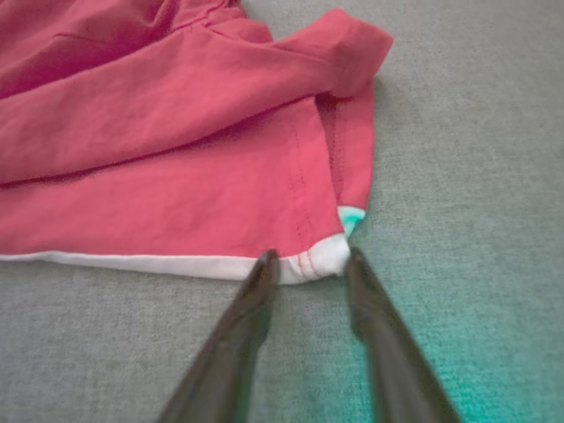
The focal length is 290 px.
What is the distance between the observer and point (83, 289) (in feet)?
0.352

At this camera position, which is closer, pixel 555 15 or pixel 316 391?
pixel 316 391

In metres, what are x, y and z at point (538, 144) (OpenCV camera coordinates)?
(0.108, -0.029, 0.114)

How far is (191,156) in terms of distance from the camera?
0.429 feet

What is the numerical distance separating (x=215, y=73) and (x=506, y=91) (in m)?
0.135

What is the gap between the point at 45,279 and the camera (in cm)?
11.2

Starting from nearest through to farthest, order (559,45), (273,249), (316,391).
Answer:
1. (316,391)
2. (273,249)
3. (559,45)

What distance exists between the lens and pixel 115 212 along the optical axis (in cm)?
12.0

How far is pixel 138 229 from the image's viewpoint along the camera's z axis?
0.380 feet

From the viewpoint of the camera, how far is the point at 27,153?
0.126m

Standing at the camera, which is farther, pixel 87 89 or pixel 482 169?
pixel 87 89

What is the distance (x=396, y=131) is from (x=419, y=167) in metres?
0.021

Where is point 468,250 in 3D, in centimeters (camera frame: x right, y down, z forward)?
(6.4, 1.3, 9.4)

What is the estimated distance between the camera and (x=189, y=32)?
139 millimetres

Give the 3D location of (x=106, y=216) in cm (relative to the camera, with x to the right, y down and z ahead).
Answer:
(-6.9, 0.2, 12.0)

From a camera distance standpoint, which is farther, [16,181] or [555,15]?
[555,15]

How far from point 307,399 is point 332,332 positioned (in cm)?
2.0

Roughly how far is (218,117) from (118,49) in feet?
0.227

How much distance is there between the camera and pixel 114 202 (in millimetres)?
122

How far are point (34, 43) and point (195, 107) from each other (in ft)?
0.371

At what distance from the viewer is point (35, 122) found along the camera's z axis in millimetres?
127

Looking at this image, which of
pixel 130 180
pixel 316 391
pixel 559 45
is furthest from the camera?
pixel 559 45

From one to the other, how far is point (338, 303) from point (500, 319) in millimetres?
50
